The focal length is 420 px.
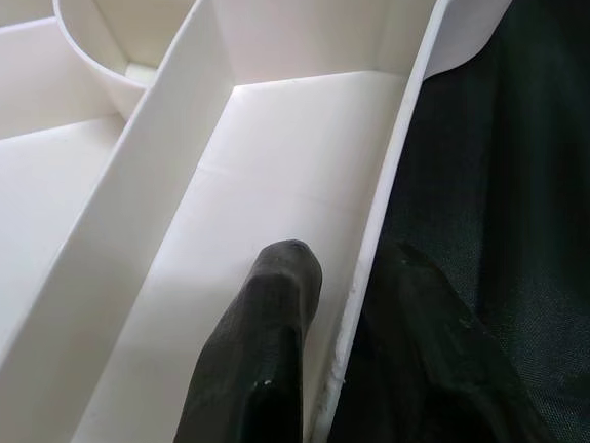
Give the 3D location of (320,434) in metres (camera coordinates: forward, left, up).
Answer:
(0.067, -0.004, -0.035)

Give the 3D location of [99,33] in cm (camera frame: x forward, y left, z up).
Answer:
(14.9, 7.1, 6.8)

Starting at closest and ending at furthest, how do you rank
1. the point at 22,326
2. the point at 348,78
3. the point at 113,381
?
the point at 22,326 → the point at 113,381 → the point at 348,78

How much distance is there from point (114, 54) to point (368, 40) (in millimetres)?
97

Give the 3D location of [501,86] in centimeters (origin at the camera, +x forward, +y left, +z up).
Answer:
(14.8, -7.6, 4.9)

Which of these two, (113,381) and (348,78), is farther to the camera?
(348,78)

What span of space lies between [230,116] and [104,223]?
75 millimetres

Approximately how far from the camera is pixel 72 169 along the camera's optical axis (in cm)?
16.6

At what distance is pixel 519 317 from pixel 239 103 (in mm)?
127

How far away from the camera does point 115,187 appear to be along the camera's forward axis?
0.367 feet

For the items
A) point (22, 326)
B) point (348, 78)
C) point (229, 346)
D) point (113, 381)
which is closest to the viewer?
point (229, 346)

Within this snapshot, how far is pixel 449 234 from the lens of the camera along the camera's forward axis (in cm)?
12.5

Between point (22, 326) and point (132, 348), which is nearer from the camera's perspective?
point (22, 326)

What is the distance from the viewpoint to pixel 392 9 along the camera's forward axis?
0.453 feet

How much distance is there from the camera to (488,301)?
108 mm

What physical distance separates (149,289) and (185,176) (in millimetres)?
42

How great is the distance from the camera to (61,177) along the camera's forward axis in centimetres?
16.4

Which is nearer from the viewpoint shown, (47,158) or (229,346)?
(229,346)

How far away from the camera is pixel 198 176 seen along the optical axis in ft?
0.503

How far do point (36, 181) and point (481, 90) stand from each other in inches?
6.92

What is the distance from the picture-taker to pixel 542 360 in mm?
98

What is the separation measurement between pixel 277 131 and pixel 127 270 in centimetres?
7.5

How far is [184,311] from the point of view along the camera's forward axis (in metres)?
0.129
